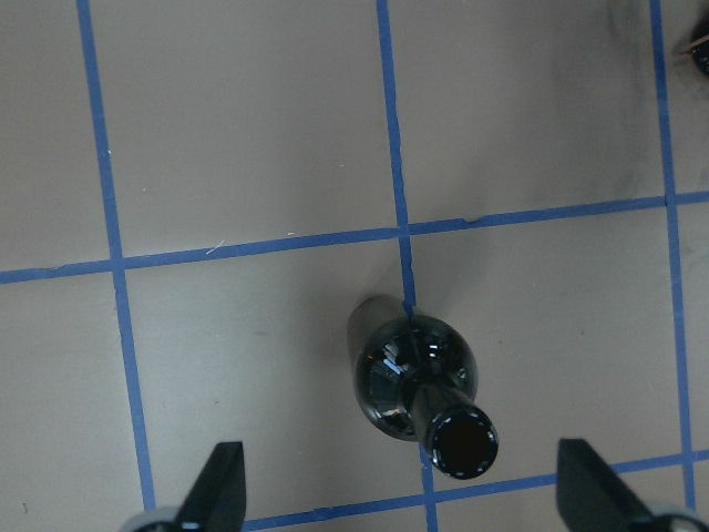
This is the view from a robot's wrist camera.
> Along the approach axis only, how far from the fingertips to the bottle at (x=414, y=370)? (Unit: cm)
11.1
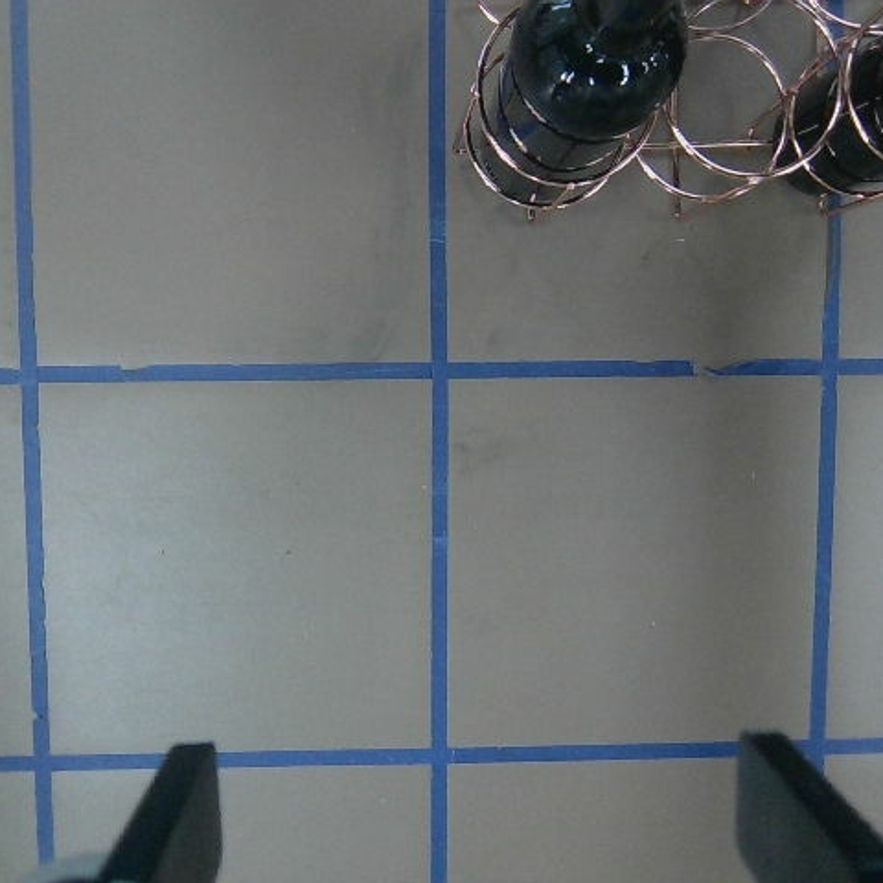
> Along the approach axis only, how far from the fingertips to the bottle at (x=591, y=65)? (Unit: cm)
19.0
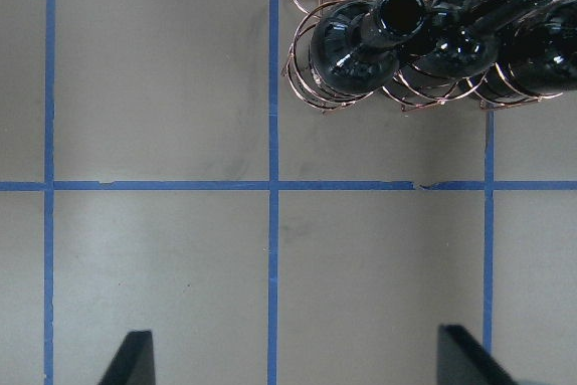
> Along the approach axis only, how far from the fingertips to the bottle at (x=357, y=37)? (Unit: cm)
17.3
